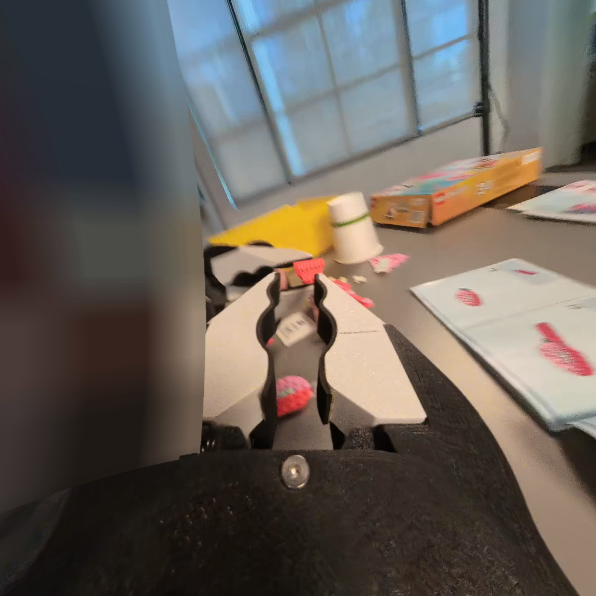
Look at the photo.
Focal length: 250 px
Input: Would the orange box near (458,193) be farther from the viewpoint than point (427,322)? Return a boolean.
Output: True
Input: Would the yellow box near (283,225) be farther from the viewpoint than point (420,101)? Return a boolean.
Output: False
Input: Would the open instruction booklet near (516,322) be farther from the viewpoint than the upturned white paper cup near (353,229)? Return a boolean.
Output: False
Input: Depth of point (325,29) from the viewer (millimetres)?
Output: Roughly 2384 millimetres.
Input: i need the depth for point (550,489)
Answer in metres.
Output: Estimated at 0.128 metres.
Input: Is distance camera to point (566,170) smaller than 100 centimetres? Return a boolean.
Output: False
